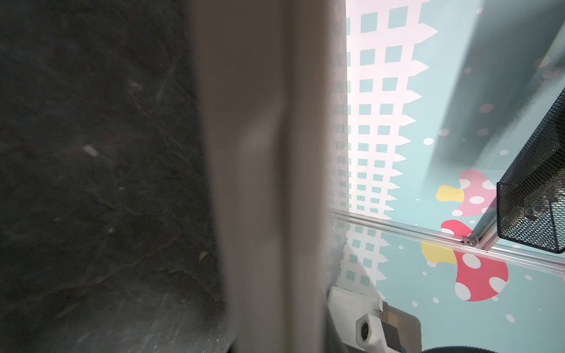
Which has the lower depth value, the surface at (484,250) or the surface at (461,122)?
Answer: The surface at (461,122).
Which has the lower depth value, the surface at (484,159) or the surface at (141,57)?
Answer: The surface at (141,57).
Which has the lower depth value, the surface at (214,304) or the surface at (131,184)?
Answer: The surface at (131,184).
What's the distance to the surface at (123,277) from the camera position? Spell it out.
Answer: Eight centimetres.
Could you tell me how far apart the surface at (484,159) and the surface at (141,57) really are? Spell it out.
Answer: Seventy centimetres.
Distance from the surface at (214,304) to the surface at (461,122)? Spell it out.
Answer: Fifty-nine centimetres.
